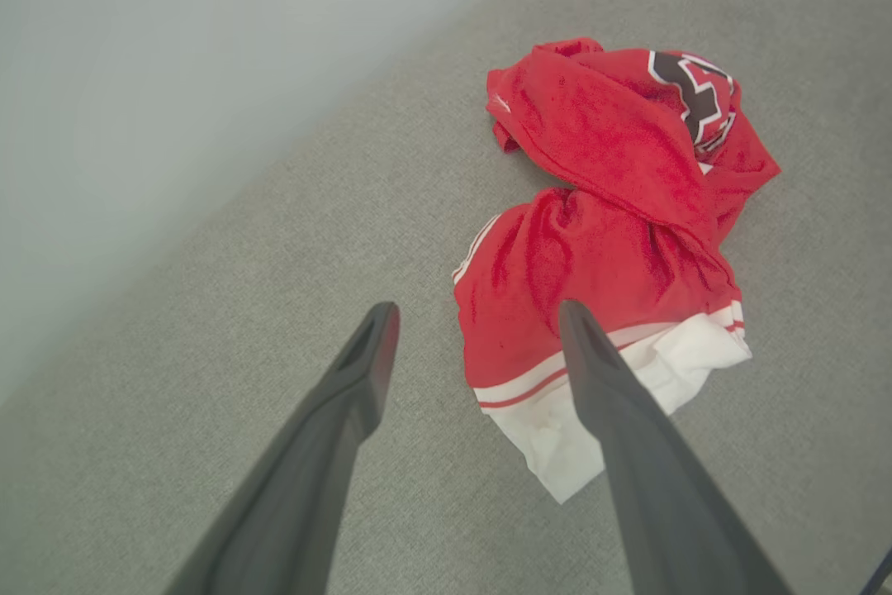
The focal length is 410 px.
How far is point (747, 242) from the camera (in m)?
0.27
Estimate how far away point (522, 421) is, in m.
0.23
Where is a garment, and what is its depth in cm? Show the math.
Pixel: (623, 118)
Endpoints: (468, 253), (740, 296)
Apparent span = √((740 − 468)² + (296 − 253)²) = 275 px
Real span ≈ 16.3 cm
Depth = focal length × real span / apparent span = 410 × 16.3 / 275 = 24.3 cm
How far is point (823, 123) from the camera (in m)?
0.29
